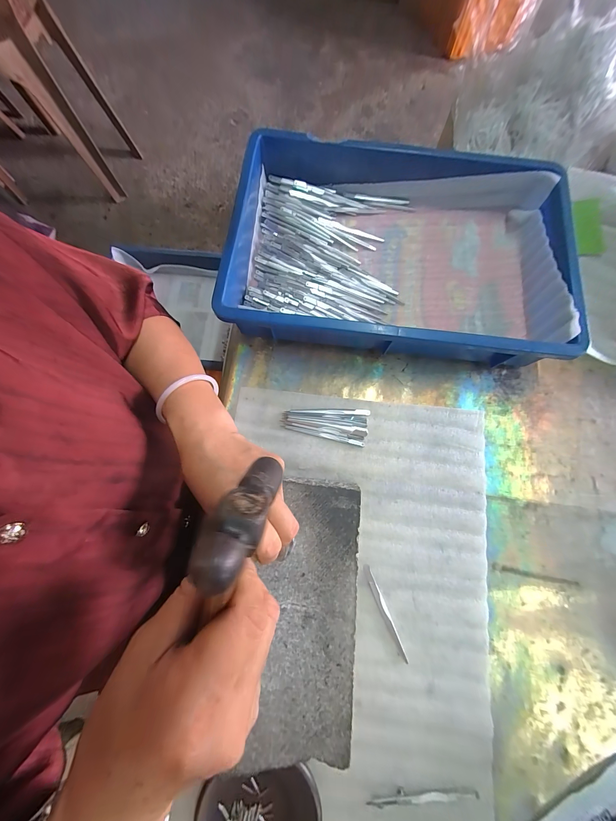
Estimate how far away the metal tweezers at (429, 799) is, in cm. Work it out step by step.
Edges: (367, 800), (478, 793)
Actual size across the line of sight ≈ 10.7 cm
Size in pixels = √((478 − 367)² + (800 − 793)²) = 111 px
Focal length ≈ 280 px
Depth = focal length × actual size / size in pixels = 280 × 10.7 / 111 = 27.0 cm
